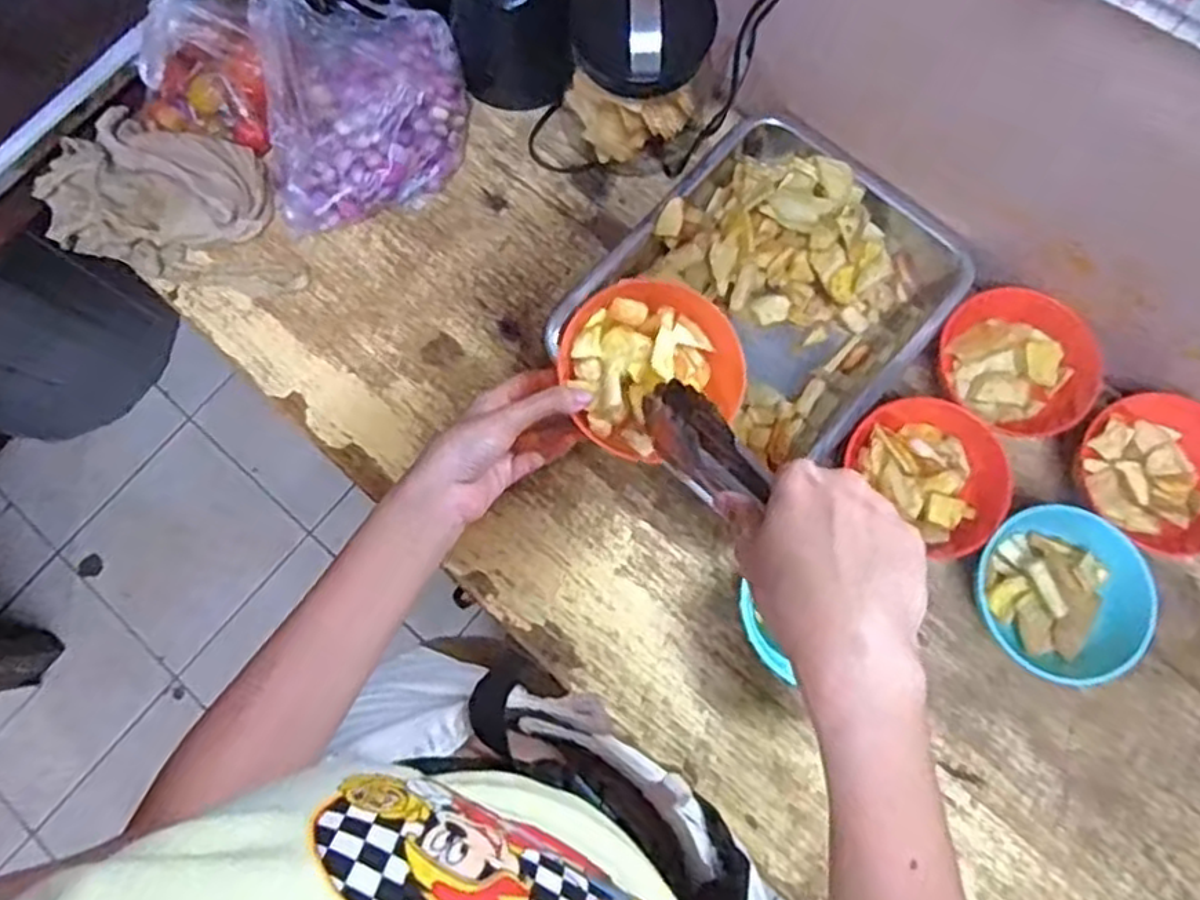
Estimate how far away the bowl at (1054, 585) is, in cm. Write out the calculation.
Edge pixels: (973, 593), (1159, 594)
Physical size ≈ 13.0 cm
Size in the image = √((1159 - 973)² + (594 - 593)²) = 186 px
Focal length ≈ 840 px
Depth = focal length · physical size / size in the image = 840 · 13.0 / 186 = 58.7 cm
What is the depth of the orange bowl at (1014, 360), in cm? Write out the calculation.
Edge pixels: (936, 362), (1102, 362)
Physical size ≈ 12.6 cm
Size in the image = 1102 - 936 = 166 px
Depth = focal length · physical size / size in the image = 840 · 12.6 / 166 = 63.8 cm
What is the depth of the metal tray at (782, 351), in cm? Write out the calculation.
Edge pixels: (769, 117), (553, 357)
Physical size ≈ 25.0 cm
Size in the image = √((769 - 553)² + (357 - 117)²) = 323 px
Depth = focal length · physical size / size in the image = 840 · 25.0 / 323 = 65.0 cm
